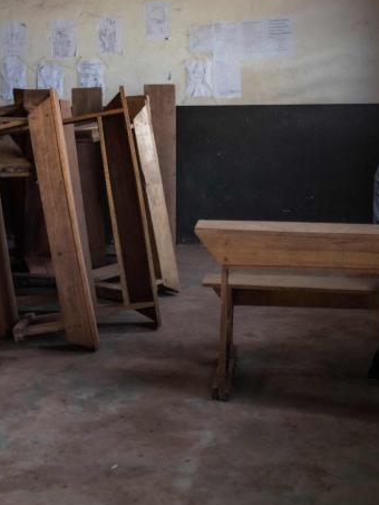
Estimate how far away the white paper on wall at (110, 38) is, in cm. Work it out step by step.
Endpoints: (108, 17), (109, 54)
Physical size ≈ 33.8 cm
Size in the image = √((109 - 108)² + (54 - 17)²) = 37 px
Focal length ≈ 940 px
Depth = focal length × physical size / size in the image = 940 × 33.8 / 37 = 858.7 cm
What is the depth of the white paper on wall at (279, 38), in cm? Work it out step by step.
Endpoints: (280, 18), (280, 55)
Physical size ≈ 32.2 cm
Size in the image = 55 - 18 = 37 px
Depth = focal length × physical size / size in the image = 940 × 32.2 / 37 = 818.1 cm
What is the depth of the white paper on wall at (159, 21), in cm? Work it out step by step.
Endpoints: (158, 1), (157, 39)
Physical size ≈ 33.7 cm
Size in the image = √((158 - 157)² + (39 - 1)²) = 38 px
Depth = focal length × physical size / size in the image = 940 × 33.7 / 38 = 833.6 cm
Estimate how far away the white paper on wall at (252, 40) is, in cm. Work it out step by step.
Endpoints: (255, 20), (255, 55)
Physical size ≈ 31.3 cm
Size in the image = 55 - 20 = 35 px
Depth = focal length × physical size / size in the image = 940 × 31.3 / 35 = 840.6 cm
